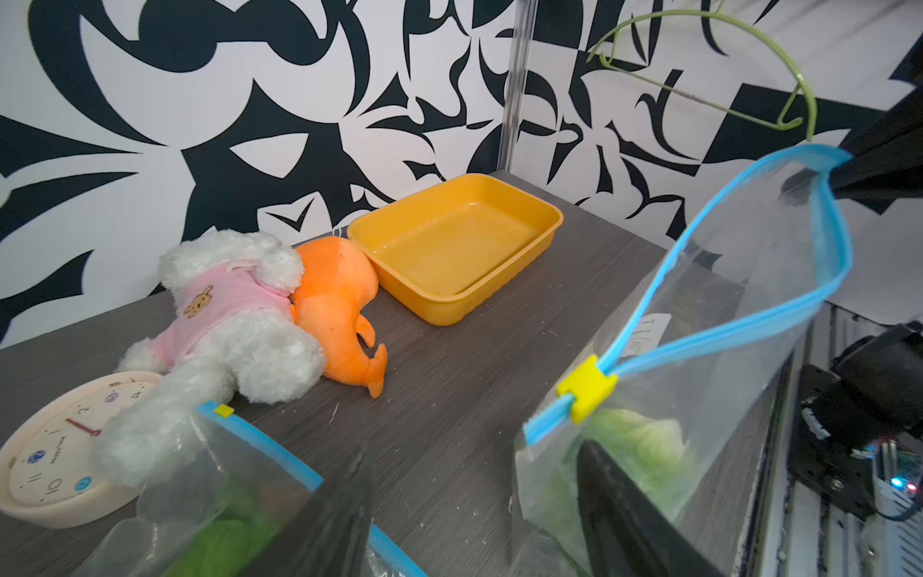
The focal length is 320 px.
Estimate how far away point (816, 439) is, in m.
0.380
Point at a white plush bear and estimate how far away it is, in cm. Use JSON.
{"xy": [232, 341], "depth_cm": 31.1}
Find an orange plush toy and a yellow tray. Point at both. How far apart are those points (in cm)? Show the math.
Orange plush toy: pixel (338, 289), depth: about 40.3 cm
Yellow tray: pixel (450, 241), depth: about 62.1 cm
Gap in the image plane: about 15.0 cm
Depth gap = 62.1 - 40.3 = 21.8 cm
Distance = sqrt(gap in the image plane^2 + depth gap^2) = sqrt(15.0^2 + 21.8^2) = 26.5 cm
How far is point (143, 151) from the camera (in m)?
0.403
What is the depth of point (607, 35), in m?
0.658
